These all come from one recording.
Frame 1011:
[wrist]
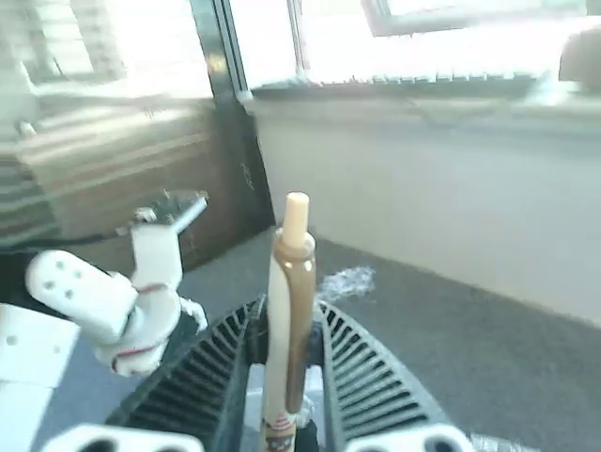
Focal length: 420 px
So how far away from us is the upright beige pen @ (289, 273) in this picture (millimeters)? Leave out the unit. 106
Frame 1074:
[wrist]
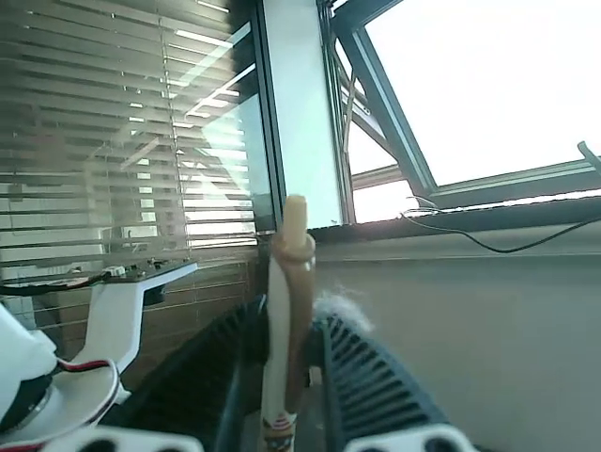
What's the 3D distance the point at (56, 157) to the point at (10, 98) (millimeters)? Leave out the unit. 94
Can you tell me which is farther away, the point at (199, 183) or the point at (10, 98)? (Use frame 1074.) point at (199, 183)
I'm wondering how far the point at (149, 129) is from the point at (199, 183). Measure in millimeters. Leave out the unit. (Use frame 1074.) 116
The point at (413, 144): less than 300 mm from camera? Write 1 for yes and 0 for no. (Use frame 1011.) 0
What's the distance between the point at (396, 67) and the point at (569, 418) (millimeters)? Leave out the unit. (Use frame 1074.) 639
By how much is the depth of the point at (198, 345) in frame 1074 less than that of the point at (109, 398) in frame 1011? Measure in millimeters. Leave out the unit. 409
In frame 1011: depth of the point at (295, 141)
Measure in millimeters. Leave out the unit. 762
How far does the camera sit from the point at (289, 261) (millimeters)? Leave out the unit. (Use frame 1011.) 105
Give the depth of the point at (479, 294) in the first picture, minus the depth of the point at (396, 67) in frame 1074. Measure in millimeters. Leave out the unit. -260
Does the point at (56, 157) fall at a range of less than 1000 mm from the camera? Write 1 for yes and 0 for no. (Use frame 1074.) 1
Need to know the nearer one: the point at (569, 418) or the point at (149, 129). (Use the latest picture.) point at (569, 418)
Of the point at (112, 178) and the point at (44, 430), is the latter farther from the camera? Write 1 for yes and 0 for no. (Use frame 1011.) 0
